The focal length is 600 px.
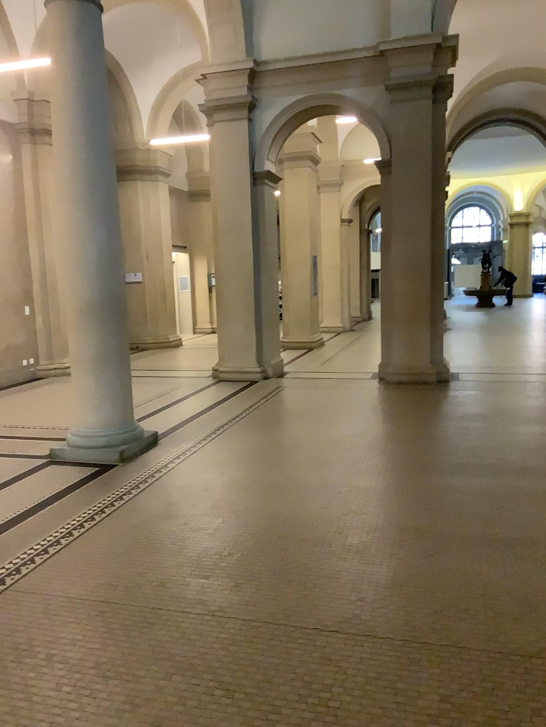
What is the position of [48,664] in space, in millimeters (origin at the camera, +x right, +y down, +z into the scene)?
(-918, 1272, 2482)

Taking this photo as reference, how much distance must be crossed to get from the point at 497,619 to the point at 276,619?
0.99 meters

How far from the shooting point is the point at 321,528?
3.74 meters

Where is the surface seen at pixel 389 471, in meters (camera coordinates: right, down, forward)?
(0.91, 0.90, 4.69)

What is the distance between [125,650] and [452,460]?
10.2 ft

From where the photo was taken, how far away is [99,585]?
3.11 metres

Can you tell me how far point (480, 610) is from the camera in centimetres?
276

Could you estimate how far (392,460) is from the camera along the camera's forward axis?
16.2 feet

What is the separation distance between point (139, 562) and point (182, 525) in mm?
516

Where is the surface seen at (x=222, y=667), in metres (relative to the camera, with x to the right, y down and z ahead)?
(-0.20, 1.26, 2.43)

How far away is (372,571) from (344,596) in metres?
0.30

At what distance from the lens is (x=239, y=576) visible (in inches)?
125

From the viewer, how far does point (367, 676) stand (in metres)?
2.35

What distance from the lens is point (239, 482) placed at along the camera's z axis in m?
4.58

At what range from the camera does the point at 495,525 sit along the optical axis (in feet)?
12.1

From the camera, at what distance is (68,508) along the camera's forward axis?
4.18 meters
